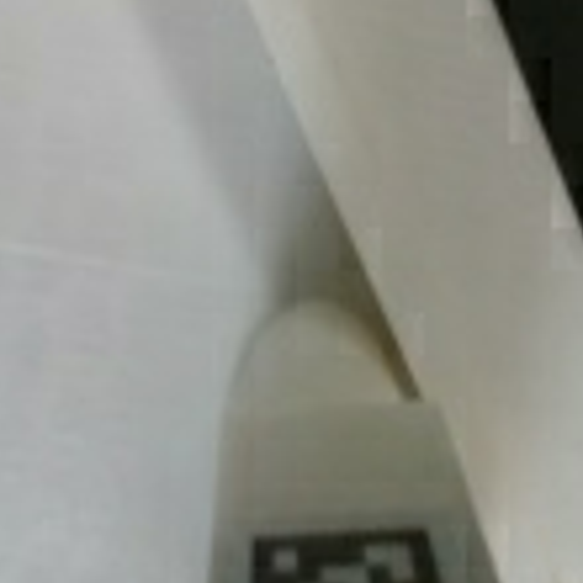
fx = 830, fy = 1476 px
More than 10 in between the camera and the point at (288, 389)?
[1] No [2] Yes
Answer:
1
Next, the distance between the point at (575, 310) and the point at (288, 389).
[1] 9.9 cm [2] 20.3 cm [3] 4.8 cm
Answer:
3
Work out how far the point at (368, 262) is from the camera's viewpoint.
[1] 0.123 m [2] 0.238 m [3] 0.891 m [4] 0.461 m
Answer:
1
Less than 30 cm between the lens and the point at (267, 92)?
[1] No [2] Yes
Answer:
2
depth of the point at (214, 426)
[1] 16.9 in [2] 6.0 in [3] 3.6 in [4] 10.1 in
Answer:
2
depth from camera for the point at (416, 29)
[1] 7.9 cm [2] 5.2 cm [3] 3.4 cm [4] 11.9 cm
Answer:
4
